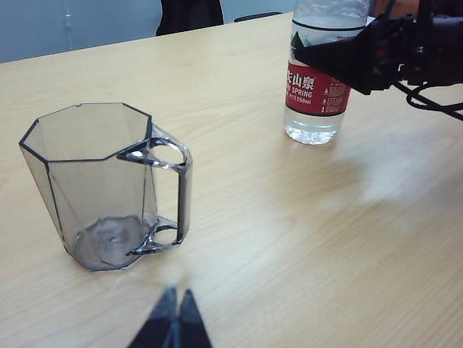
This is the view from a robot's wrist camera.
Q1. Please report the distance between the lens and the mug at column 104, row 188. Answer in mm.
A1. Depth: 223 millimeters.

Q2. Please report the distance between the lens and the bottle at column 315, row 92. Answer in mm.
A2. Depth: 373 millimeters.

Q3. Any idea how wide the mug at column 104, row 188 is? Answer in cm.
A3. Probably around 10 centimeters.

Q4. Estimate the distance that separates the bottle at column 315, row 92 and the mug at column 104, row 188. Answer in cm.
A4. 24 centimeters or so.

